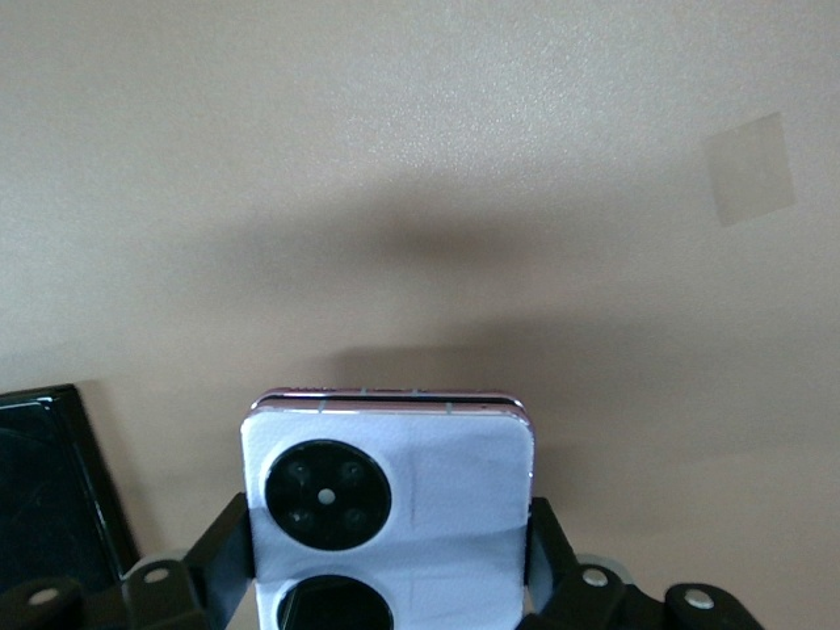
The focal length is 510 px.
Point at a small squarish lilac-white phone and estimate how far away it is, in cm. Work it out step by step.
Location: (389, 498)
Edge pixels: (250, 509), (528, 509)
Size in the image = 528 − 250 = 278 px
Physical size ≈ 7.2 cm
Distance from the camera = focal length × physical size / size in the image = 510 × 7.2 / 278 = 13.2 cm
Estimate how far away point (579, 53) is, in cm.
15.5
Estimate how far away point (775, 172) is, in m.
0.16
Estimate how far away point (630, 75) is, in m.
0.16
